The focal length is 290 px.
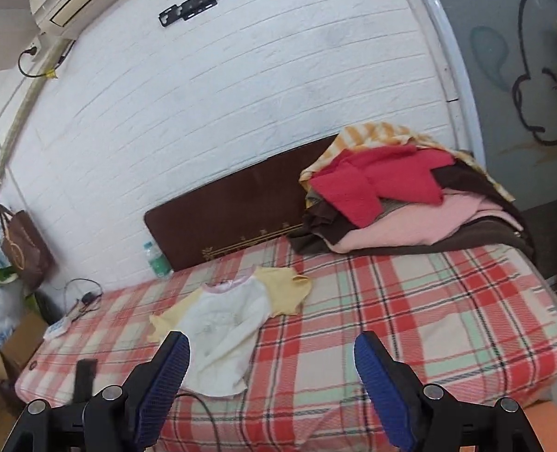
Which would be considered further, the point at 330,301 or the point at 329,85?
the point at 329,85

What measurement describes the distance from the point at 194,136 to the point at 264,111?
22.8cm

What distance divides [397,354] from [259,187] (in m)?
0.617

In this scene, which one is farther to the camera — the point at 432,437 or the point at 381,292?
the point at 381,292

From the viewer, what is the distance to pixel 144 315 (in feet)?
2.650

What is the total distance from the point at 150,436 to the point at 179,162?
894 millimetres

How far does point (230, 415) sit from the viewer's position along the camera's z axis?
1.264 ft

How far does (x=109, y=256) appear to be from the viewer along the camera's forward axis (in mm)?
1058

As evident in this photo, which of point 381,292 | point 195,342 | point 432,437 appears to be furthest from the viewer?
point 195,342

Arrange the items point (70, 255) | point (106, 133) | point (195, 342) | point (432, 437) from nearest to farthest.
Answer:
1. point (432, 437)
2. point (195, 342)
3. point (106, 133)
4. point (70, 255)

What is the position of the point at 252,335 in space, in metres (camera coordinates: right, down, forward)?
(-0.052, 0.216, 0.538)

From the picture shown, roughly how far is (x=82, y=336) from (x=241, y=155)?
89.0cm

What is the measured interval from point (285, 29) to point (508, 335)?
2.805 ft

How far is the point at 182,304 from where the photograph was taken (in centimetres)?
76.0

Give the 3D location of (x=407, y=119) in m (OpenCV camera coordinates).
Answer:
(0.374, -0.321, 0.740)

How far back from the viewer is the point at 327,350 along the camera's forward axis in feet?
1.436

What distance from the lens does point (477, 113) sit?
662mm

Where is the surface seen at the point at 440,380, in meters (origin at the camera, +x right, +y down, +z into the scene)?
(0.219, 0.198, 0.296)

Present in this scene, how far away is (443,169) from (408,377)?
62.1cm

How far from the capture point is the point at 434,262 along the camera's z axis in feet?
1.690

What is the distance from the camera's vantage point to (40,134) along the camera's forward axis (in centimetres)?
83.8

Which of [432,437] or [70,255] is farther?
[70,255]

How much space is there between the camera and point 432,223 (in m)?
0.552
